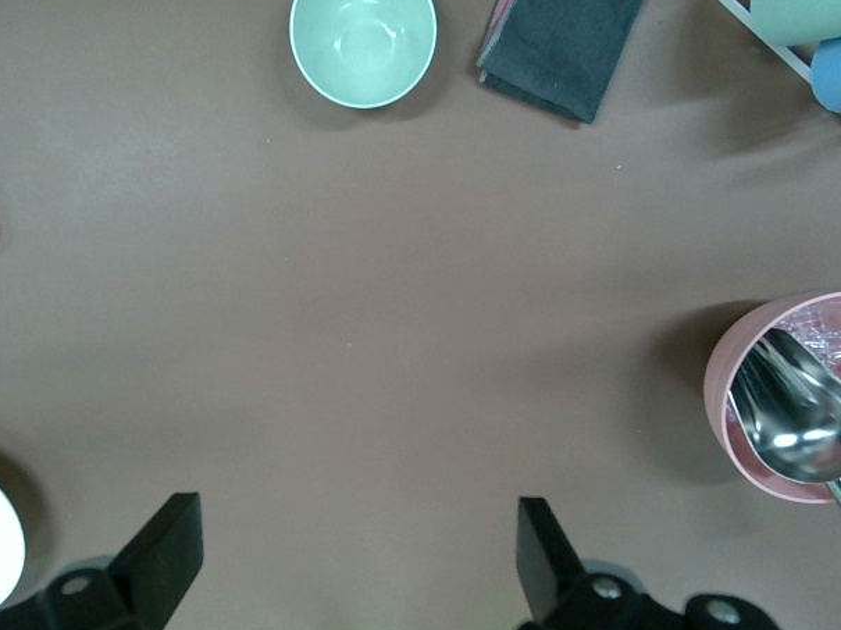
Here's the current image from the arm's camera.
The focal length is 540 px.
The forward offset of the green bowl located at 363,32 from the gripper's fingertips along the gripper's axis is 0.346 metres.
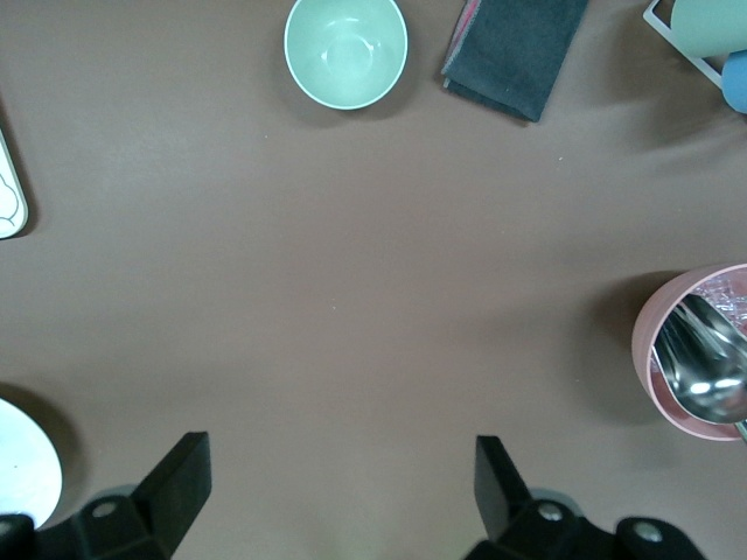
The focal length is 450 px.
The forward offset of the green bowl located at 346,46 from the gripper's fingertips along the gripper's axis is 0.346 metres.
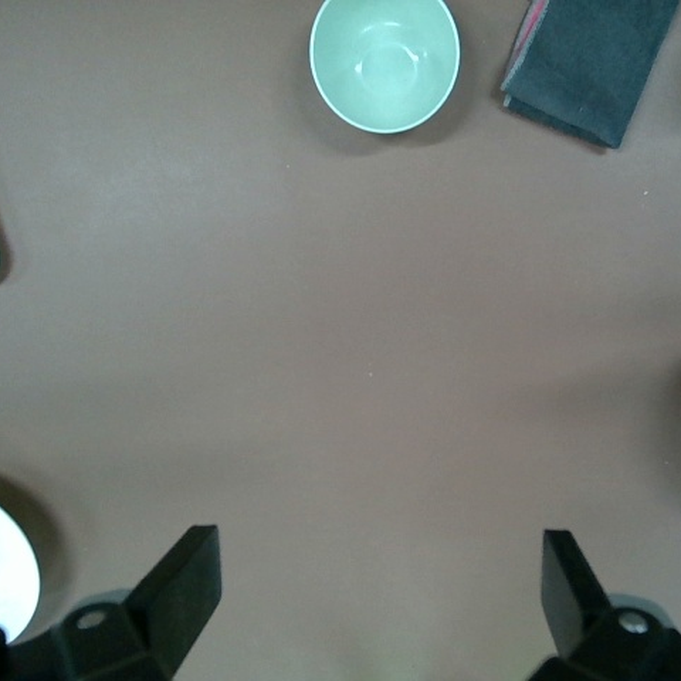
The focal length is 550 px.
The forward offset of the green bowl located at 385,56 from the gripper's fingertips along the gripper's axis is 0.346 metres.
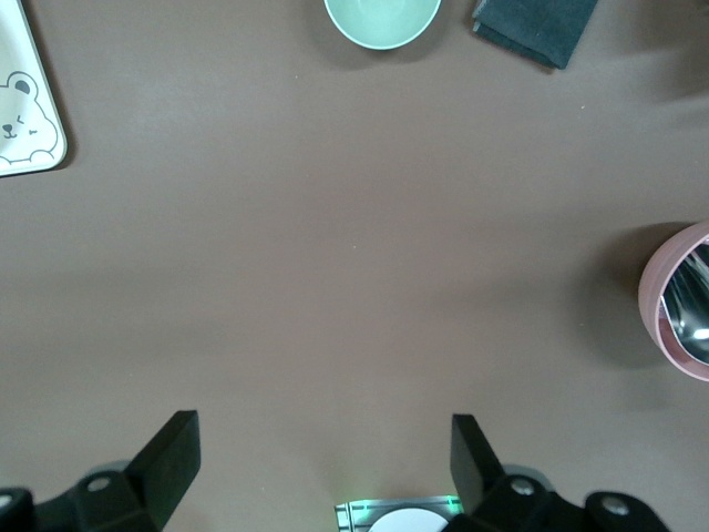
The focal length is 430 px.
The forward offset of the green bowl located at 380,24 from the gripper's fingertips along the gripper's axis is 0.334 metres.
